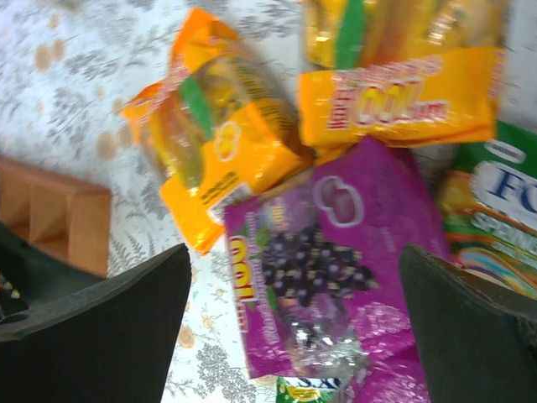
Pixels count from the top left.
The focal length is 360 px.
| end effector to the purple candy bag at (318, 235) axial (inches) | 2.0 |
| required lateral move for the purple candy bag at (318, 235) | right |
